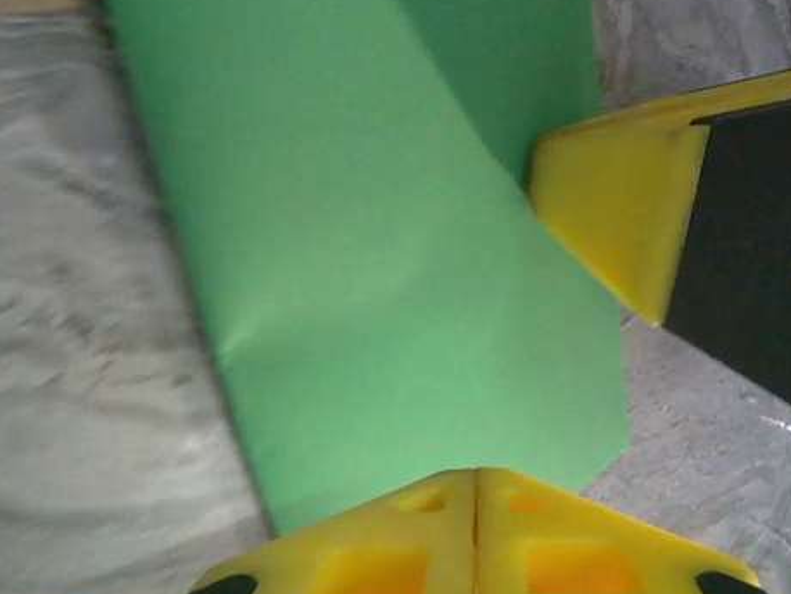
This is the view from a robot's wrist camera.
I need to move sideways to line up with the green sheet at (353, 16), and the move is 19 millimetres left.
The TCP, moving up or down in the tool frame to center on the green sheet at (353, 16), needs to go 59 millimetres up.
